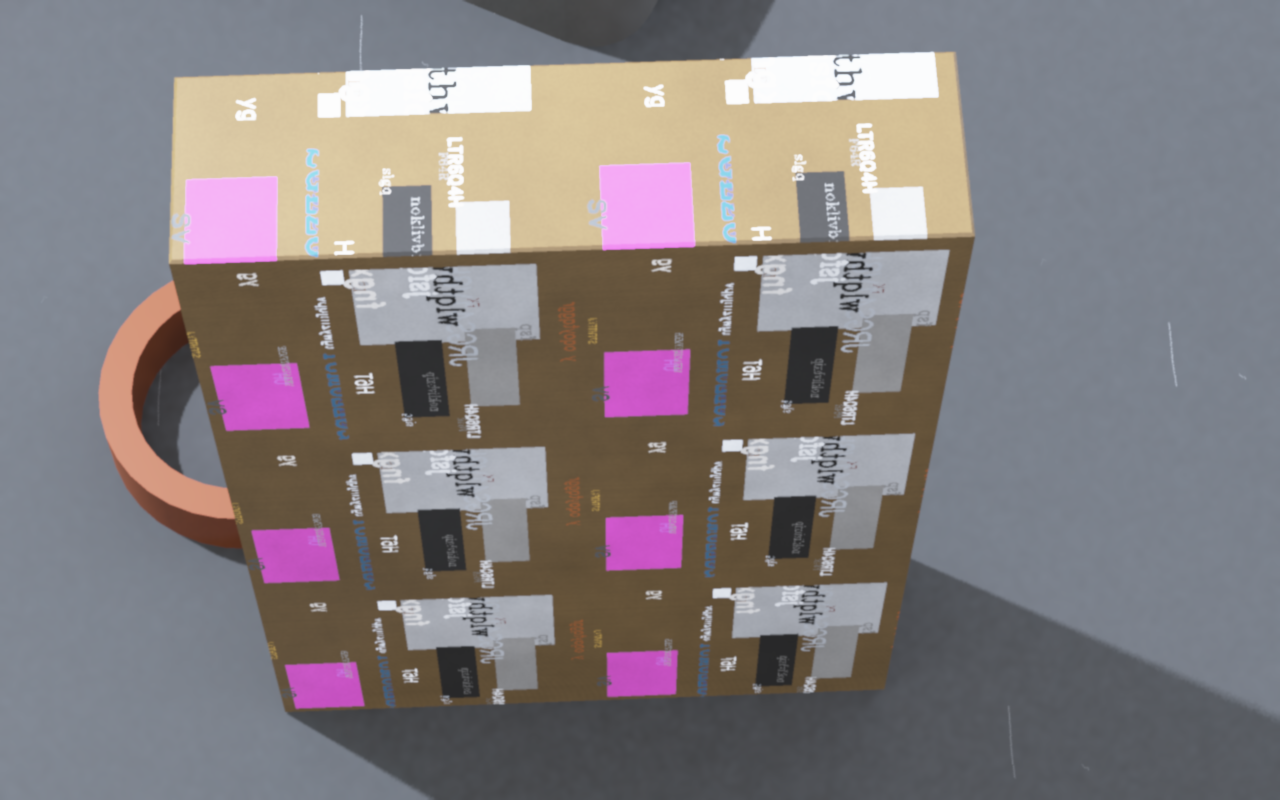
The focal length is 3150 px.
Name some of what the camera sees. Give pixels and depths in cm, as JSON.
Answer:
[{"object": "box", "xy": [574, 367], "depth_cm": 82.4}]

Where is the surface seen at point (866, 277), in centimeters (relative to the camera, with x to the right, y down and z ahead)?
(5.7, -3.1, 78.7)

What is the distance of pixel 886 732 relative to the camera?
3.382 ft

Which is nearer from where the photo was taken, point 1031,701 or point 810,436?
point 810,436

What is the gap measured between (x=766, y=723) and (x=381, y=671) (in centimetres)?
12.8

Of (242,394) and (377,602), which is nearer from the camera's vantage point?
(242,394)

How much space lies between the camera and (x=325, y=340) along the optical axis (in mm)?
805

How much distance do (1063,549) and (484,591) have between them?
21.9 centimetres

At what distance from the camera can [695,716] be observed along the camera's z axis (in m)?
1.033

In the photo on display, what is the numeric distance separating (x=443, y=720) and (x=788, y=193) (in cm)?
31.7

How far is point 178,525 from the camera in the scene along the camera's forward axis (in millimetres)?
1055

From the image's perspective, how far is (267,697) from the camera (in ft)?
3.397

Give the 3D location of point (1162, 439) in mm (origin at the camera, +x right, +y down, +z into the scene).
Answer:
(179, 14, 1080)

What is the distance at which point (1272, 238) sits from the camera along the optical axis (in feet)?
3.663

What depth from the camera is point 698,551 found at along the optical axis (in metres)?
0.932

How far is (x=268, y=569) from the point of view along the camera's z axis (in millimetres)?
930

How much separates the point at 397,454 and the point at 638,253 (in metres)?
0.126

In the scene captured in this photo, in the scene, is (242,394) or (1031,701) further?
(1031,701)
